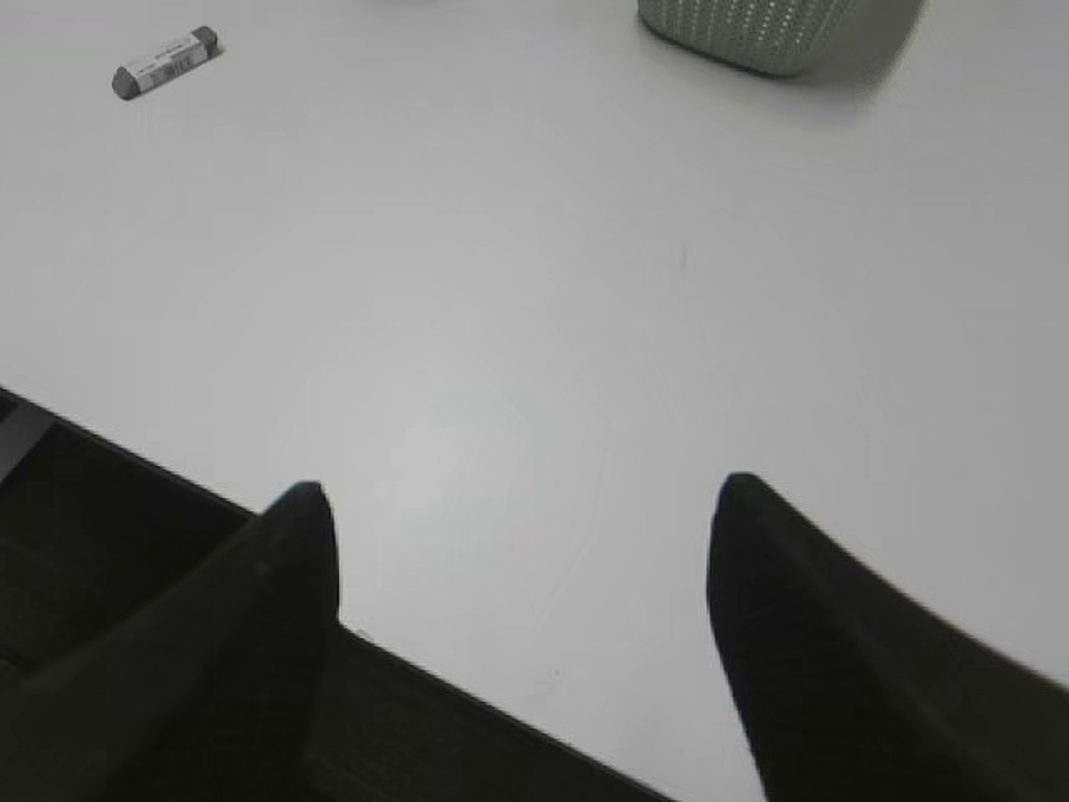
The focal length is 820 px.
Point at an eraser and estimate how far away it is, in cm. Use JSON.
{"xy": [166, 62], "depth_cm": 46.8}
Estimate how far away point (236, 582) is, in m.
0.089
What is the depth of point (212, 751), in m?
0.076
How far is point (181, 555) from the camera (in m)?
1.076
